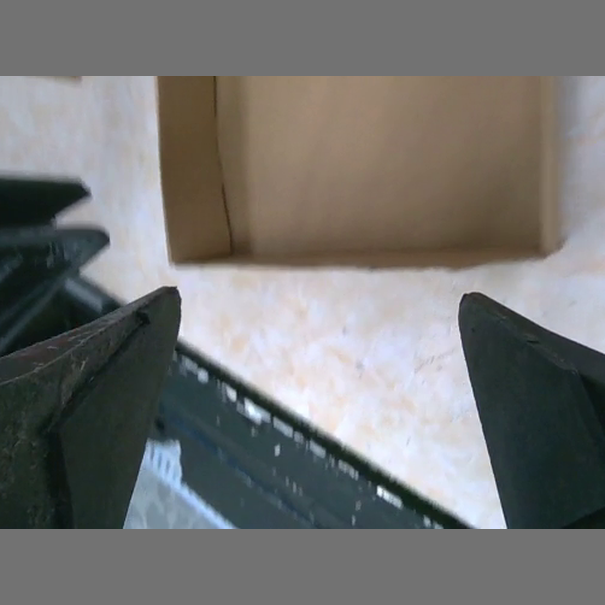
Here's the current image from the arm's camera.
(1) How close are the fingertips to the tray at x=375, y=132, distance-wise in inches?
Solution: 8.2 in
